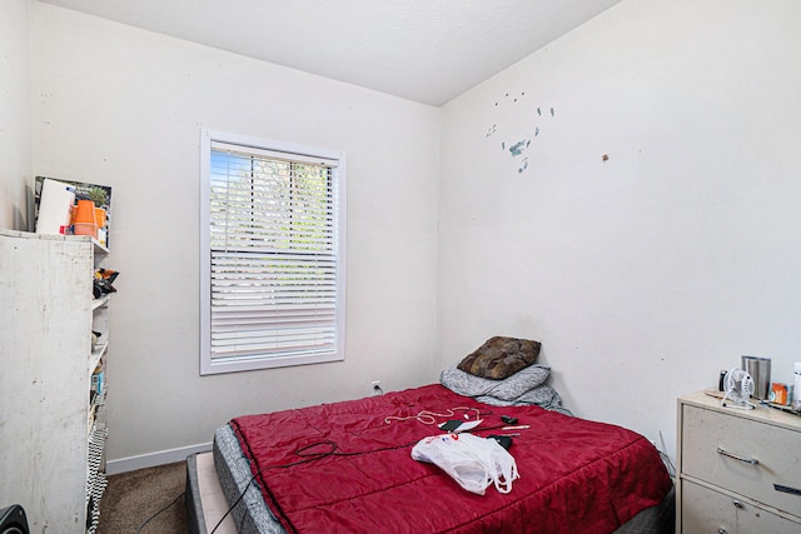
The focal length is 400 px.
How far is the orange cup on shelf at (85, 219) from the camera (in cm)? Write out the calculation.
Opposite edges: (85, 199), (84, 235)
Physical size ~ 17.6 cm
Apparent size = sqrt((85 - 84)**2 + (235 - 199)**2) = 36 px
Depth = focal length * physical size / apparent size = 400 * 17.6 / 36 = 195.6 cm
